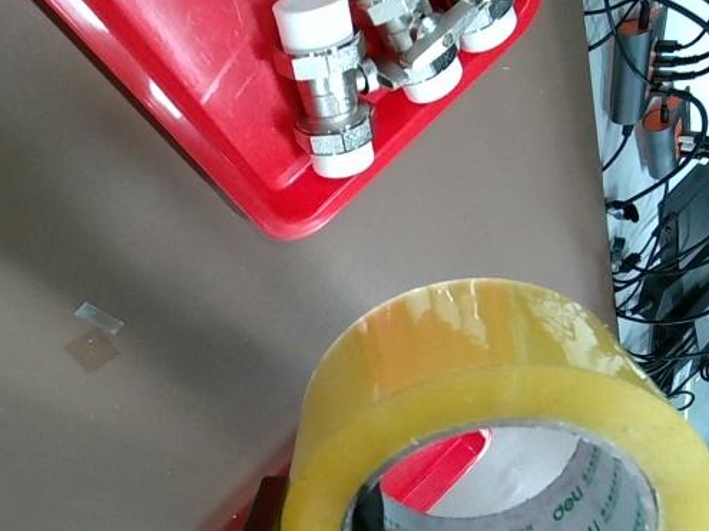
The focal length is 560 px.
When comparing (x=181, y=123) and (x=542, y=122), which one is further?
(x=542, y=122)

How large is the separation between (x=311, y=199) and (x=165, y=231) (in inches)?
3.80

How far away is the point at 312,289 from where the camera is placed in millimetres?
443

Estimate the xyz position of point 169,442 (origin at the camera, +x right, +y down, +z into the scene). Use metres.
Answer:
(-0.148, 0.143, 0.437)

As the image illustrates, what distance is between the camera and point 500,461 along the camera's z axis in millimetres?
771

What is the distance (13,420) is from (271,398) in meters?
0.20

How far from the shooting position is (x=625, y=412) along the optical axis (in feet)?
0.39

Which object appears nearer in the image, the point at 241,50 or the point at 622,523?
the point at 622,523

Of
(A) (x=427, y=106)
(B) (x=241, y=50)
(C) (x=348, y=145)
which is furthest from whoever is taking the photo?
(A) (x=427, y=106)

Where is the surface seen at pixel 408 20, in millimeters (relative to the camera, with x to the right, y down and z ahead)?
(31, -141, 328)

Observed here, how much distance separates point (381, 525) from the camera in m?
0.13

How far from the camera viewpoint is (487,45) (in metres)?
0.38

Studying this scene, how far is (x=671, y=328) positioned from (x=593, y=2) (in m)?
0.60

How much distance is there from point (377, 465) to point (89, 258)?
0.863 ft

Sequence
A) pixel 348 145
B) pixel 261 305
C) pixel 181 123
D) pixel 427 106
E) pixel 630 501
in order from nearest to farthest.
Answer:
1. pixel 630 501
2. pixel 181 123
3. pixel 348 145
4. pixel 427 106
5. pixel 261 305

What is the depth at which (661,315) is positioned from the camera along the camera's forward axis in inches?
32.76

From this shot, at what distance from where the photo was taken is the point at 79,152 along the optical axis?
0.30 metres

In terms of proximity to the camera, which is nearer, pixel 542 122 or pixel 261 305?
pixel 261 305

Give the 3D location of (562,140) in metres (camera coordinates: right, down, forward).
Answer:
(0.196, -0.117, 0.529)

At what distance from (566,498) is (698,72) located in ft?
1.75

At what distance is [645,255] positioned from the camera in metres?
0.77

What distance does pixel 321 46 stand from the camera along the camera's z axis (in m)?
0.30

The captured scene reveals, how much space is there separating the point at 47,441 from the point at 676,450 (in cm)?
38.4
